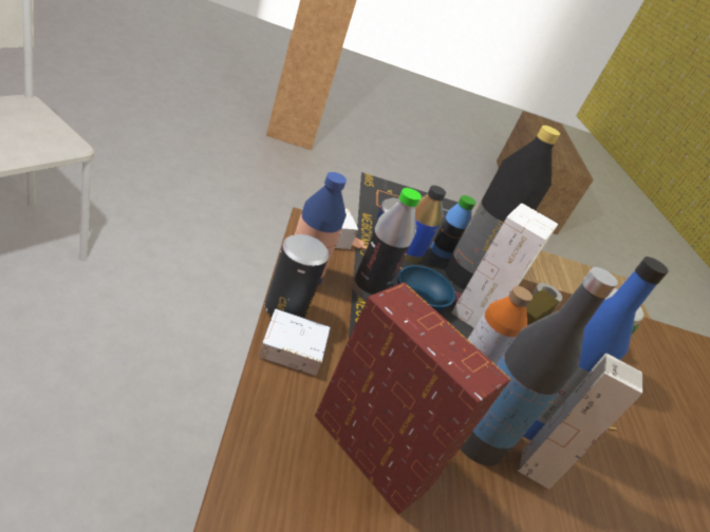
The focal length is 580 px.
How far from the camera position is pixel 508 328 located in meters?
0.83

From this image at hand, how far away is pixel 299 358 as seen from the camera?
0.77 m

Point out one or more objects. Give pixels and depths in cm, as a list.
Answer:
- box (504,262): 90.1 cm
- bowl (428,286): 101.5 cm
- bottle (387,246): 87.8 cm

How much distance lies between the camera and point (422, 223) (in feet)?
3.34

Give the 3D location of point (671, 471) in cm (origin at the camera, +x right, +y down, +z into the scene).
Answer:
(46.7, 30.3, 86.2)

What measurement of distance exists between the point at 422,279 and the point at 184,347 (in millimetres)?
1186

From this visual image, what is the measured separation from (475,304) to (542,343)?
0.31 metres

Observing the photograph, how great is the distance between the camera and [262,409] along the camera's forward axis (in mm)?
713

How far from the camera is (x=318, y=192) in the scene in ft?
2.78

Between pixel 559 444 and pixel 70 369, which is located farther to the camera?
pixel 70 369

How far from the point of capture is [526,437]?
0.82 m

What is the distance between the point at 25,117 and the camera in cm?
187.5

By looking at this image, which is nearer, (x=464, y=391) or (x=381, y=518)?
(x=464, y=391)

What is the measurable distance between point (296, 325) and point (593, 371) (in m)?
0.38

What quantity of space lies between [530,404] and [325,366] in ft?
0.90

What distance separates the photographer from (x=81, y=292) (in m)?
1.98

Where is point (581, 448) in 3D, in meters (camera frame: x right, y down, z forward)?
(0.276, 0.222, 0.710)

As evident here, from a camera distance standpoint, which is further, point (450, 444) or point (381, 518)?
point (381, 518)
